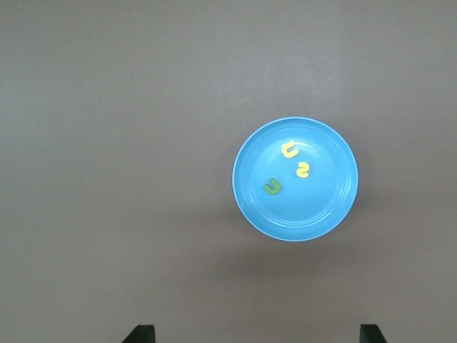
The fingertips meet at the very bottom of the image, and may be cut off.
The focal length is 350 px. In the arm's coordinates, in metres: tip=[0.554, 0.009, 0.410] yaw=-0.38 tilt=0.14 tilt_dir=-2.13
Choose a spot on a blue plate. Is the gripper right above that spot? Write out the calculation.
Blue plate: at (327, 210)
Spot straight below the gripper: (280, 183)
Gap right in the picture ≈ 0.076 m
Gap up in the picture ≈ -0.046 m
Picture right, in the arm's axes = (cos(yaw), sin(yaw)) = (cos(-0.38), sin(-0.38)) = (0.929, -0.371)
Picture up, in the arm's axes = (-sin(yaw), cos(yaw)) = (0.371, 0.929)
Move = gap right × picture right + gap up × picture up = 0.076 × (0.929, -0.371) + (-0.046) × (0.371, 0.929) = (0.054, -0.071) m
Goal = tip + move = (0.554, 0.009) + (0.054, -0.071) = (0.608, -0.062) m
Length of the move = √(0.054² + (-0.071)²) = 0.089 m
Lined up (within 0.02 m)? 0.089 ≥ 0.02, so no
